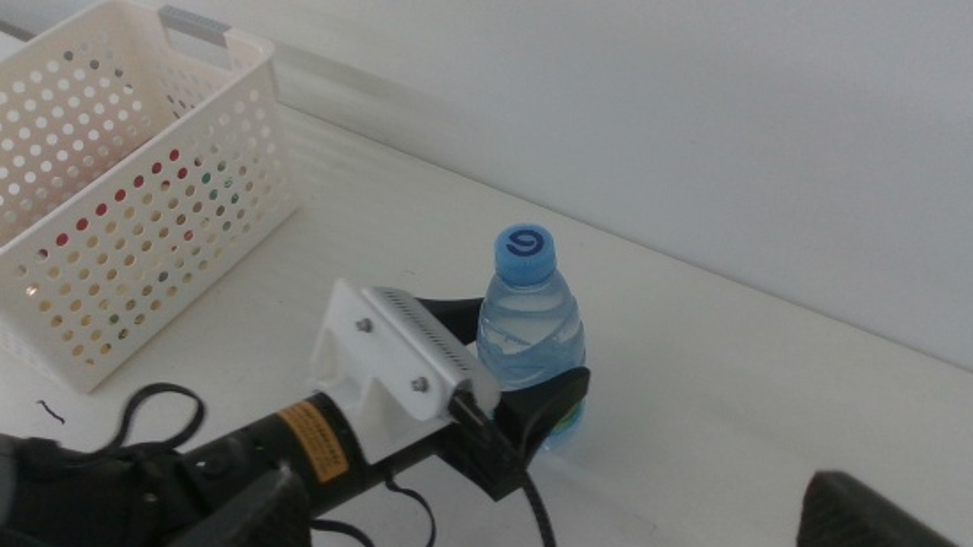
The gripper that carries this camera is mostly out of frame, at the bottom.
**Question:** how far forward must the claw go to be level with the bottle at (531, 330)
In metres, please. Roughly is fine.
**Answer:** Roughly 0.30 m.

